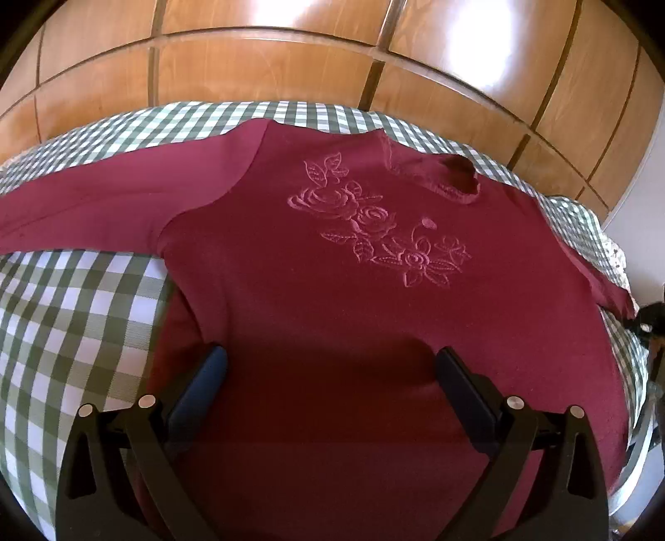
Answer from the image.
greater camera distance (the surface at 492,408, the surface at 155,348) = The surface at 155,348.
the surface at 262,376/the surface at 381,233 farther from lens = The surface at 381,233.
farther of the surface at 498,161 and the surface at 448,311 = The surface at 498,161.
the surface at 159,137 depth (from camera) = 0.21 metres.
